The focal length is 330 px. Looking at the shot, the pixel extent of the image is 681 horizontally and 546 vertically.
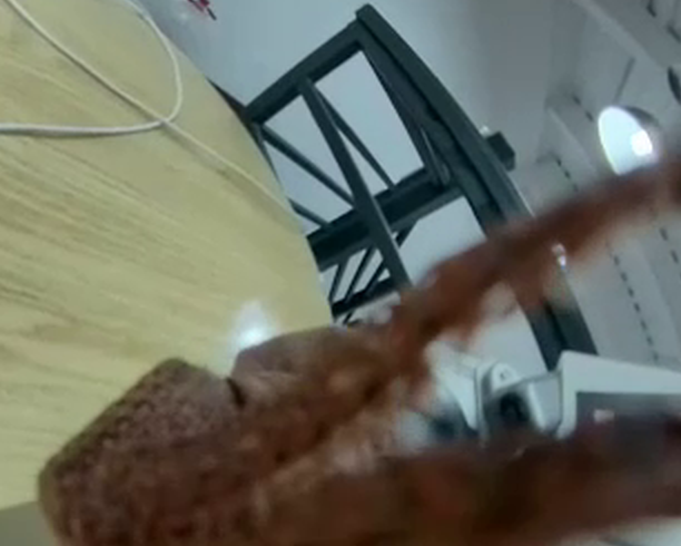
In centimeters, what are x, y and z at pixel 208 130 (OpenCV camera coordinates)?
(-11.4, -13.1, 27.5)

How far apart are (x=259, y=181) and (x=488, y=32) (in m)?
2.43

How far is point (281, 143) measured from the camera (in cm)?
86.3

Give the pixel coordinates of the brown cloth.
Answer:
(261,484)

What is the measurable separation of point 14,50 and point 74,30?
0.231ft

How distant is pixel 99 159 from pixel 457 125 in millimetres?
533

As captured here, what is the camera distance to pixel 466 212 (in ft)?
9.58

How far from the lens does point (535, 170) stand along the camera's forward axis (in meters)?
3.58

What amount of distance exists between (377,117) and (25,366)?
8.160 ft

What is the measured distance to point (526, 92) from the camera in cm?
257.0

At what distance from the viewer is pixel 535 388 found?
137 mm

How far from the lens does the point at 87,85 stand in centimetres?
15.9

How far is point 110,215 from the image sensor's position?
141mm

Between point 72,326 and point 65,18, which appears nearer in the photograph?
point 72,326

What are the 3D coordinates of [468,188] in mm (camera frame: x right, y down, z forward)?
(202, -132, 528)

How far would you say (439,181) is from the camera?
132.0cm

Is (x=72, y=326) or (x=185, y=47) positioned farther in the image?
(x=185, y=47)

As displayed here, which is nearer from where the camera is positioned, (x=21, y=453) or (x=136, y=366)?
(x=21, y=453)
